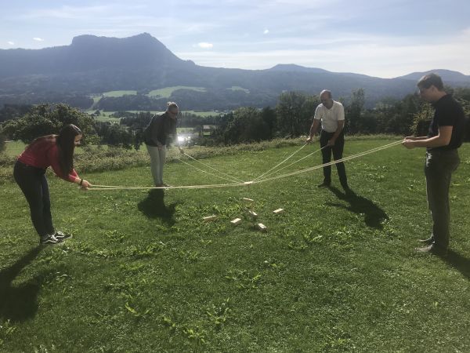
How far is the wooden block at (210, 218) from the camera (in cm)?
741.8
